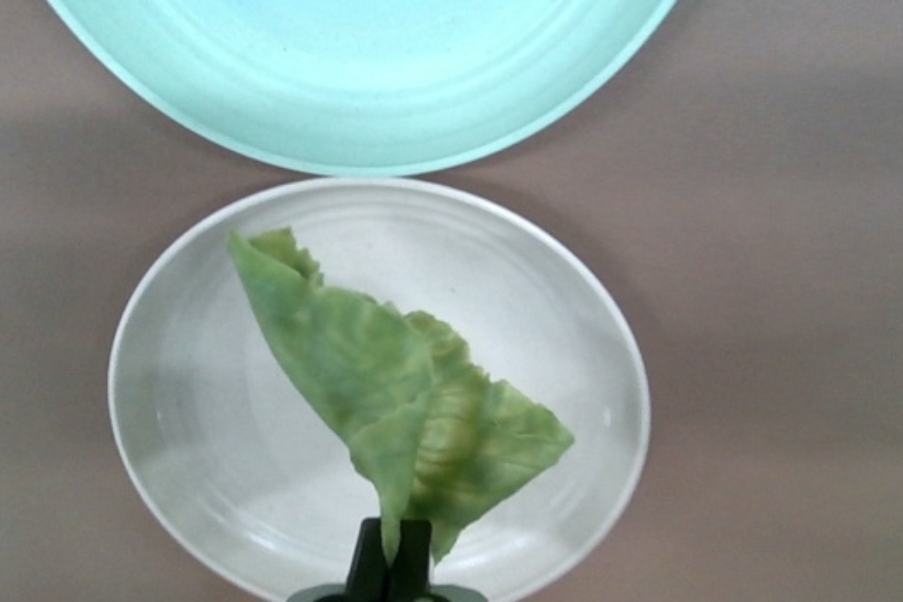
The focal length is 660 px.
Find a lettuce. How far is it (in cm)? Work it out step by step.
Pixel: (445, 440)
Edge pixels: (258, 234), (490, 508)
Size in the image = sqrt((490 - 258)**2 + (508 - 234)**2) = 359 px
Real size ~ 8.4 cm
Depth = focal length * real size / size in the image = 660 * 8.4 / 359 = 15.4 cm
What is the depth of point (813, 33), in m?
0.20
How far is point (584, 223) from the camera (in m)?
0.23
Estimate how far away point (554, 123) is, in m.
0.21
